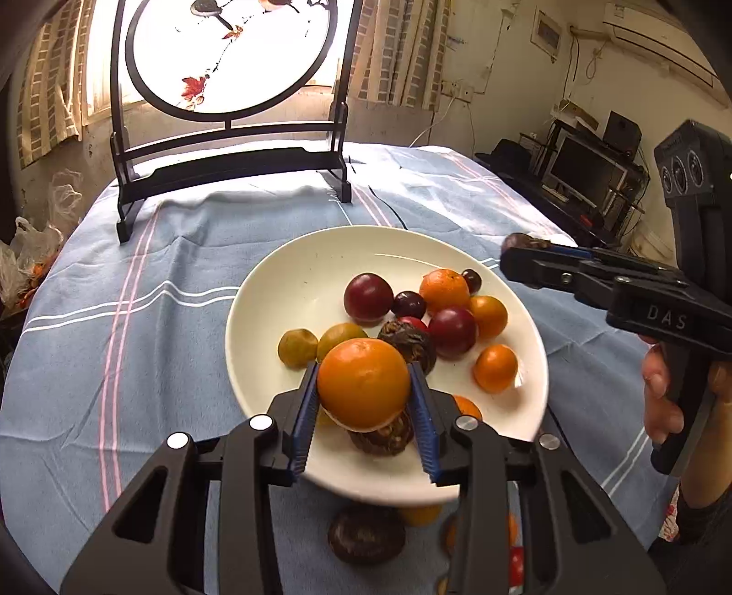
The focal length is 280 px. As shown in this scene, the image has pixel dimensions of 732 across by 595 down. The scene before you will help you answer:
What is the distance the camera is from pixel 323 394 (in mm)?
100

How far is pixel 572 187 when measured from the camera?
1137 mm

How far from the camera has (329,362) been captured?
0.102 metres

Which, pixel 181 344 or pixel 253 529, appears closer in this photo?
pixel 253 529

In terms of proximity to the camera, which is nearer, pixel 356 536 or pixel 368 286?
pixel 356 536

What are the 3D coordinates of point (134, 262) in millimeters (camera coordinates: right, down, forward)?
(-267, -45, 246)

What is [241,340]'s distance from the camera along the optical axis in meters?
0.178

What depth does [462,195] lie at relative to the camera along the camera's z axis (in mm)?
497

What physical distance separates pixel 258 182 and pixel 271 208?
0.098m

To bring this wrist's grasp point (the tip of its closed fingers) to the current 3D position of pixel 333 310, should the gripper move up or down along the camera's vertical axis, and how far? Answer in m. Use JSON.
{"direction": "up", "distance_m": 0.026}

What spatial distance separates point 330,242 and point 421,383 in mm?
199

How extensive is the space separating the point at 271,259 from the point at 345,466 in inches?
6.80

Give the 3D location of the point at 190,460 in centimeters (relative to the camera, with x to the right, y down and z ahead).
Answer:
(-4.8, 4.4, 5.8)

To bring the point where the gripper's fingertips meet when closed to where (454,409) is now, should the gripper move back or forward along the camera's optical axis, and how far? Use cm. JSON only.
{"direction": "back", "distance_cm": 4.5}

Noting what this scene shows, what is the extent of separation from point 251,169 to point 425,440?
0.424 m

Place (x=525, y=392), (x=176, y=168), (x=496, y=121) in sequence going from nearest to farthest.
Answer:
(x=525, y=392) → (x=176, y=168) → (x=496, y=121)

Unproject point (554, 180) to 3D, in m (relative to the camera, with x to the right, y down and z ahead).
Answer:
(1.110, -0.697, 1.241)

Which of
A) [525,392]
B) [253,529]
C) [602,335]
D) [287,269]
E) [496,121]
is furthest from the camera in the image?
[496,121]

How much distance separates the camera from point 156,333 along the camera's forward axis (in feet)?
0.600

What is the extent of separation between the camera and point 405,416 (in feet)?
0.519

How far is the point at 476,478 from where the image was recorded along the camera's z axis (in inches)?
2.11

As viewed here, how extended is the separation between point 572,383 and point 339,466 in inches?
9.51

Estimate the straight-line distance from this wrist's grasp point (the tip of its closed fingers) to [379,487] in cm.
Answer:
6.7

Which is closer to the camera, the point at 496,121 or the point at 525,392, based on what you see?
the point at 525,392

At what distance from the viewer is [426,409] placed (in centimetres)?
8.8

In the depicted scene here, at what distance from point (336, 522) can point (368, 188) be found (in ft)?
1.523

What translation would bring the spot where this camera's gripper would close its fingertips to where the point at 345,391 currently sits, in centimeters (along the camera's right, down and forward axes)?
(-0.6, -0.3, -3.6)
